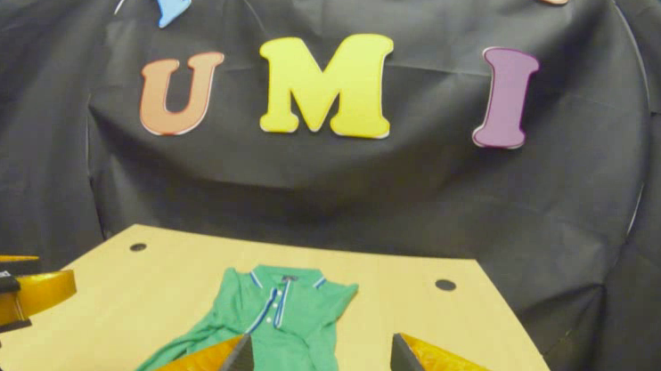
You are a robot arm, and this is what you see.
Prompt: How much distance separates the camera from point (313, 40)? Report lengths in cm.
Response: Around 68.6 centimetres.

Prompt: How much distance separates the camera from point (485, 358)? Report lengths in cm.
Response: Around 35.8 centimetres.

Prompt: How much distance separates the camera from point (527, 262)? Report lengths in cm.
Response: Around 62.5 centimetres.

